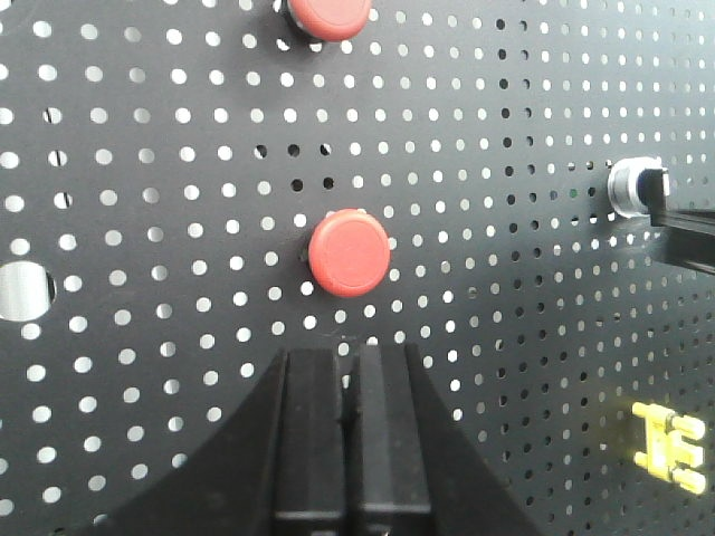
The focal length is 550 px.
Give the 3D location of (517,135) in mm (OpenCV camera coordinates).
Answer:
(93, -58, 297)

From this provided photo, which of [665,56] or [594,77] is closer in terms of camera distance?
[594,77]

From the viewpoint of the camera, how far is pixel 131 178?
21.2 cm

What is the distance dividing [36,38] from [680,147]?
1.197ft

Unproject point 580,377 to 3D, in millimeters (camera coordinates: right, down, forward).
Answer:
(142, 81, 337)

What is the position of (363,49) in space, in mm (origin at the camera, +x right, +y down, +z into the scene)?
(8, -90, 255)

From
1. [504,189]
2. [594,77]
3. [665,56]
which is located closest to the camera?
[504,189]

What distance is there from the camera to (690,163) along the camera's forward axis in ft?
1.20

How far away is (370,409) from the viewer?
0.09 meters

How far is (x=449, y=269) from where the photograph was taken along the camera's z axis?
0.928 feet

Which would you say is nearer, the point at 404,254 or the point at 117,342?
the point at 117,342

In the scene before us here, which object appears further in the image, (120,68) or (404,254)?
(404,254)

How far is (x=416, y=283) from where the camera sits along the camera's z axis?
274mm

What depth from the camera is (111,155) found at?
0.21 meters

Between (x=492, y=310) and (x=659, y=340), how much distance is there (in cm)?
14.4

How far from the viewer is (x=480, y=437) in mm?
304

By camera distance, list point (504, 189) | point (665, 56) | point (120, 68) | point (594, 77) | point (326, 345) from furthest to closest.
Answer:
point (665, 56) → point (594, 77) → point (504, 189) → point (326, 345) → point (120, 68)

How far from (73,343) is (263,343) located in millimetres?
73

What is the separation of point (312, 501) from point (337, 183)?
187 millimetres

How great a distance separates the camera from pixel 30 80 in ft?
0.65

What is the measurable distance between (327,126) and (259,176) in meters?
0.04

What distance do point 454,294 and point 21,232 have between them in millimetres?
194

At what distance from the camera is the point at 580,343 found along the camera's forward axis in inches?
12.97
